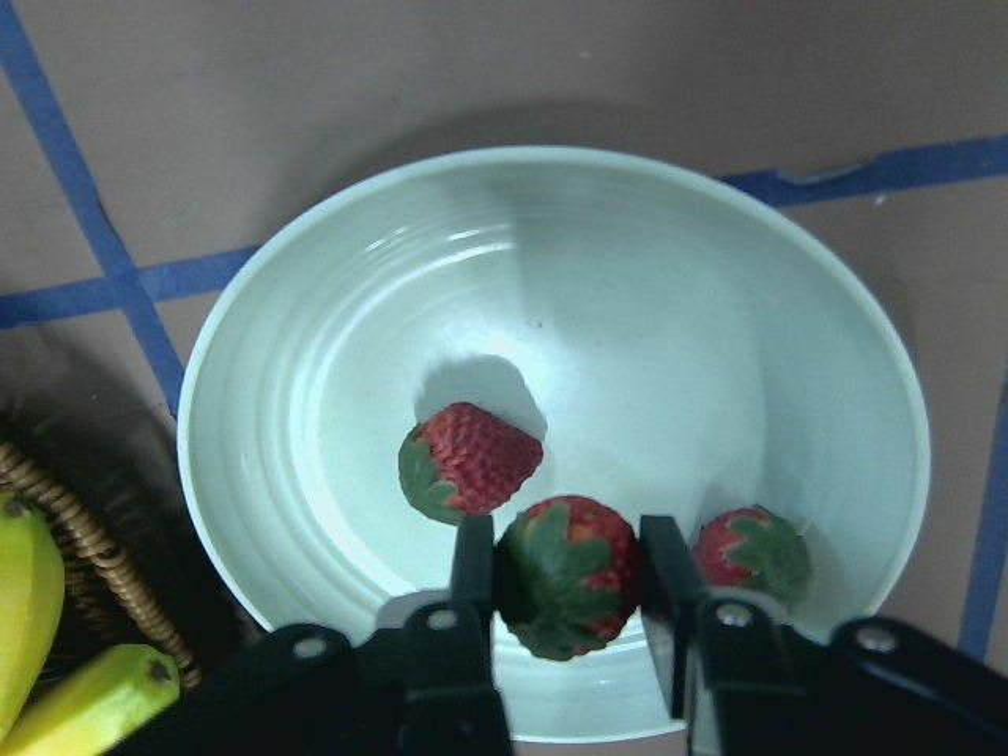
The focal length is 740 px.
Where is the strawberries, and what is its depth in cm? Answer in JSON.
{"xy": [566, 572], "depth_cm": 13.7}
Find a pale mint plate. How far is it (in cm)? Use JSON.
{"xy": [630, 315], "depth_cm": 18.7}
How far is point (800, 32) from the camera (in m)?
0.158
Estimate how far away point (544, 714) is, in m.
0.249
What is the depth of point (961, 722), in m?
0.087
